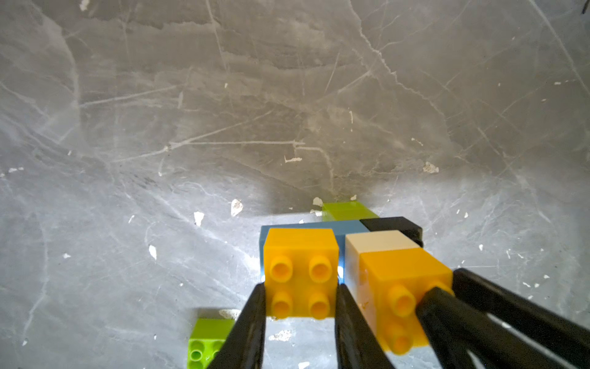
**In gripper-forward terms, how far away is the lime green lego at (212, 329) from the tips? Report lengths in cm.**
3.5 centimetres

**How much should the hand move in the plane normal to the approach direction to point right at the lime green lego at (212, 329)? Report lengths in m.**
Left by 0.069 metres, then down by 0.089 metres

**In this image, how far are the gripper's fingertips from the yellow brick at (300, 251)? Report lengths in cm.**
2.5 centimetres

